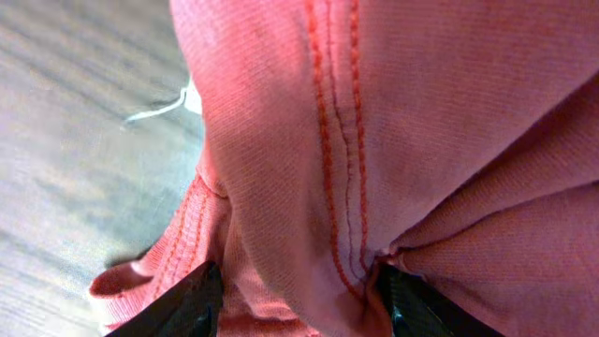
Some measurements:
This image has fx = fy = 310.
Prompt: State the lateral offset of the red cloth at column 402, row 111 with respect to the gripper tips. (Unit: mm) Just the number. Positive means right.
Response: 25

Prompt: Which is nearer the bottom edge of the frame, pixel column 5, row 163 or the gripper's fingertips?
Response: the gripper's fingertips

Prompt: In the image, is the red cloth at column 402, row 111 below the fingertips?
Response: no

